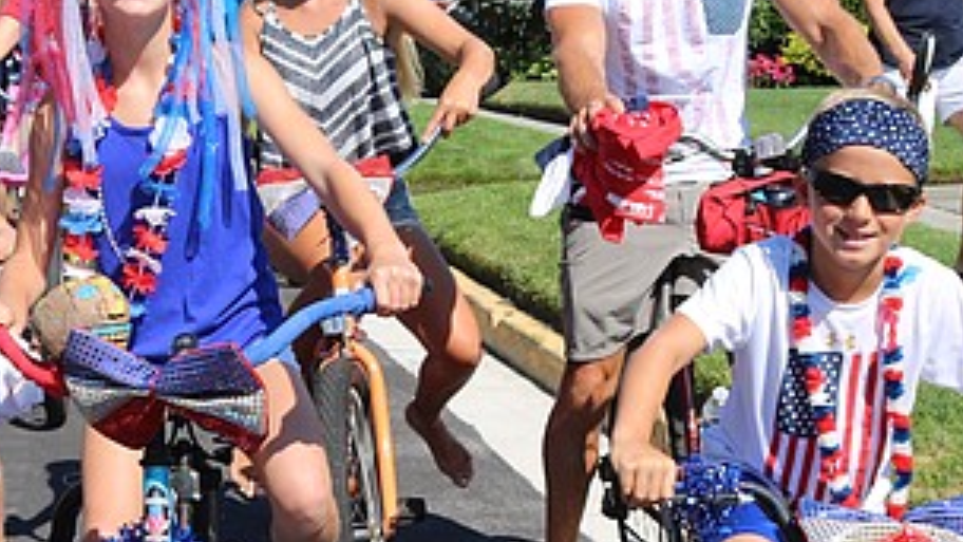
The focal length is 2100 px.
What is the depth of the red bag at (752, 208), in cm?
490.6
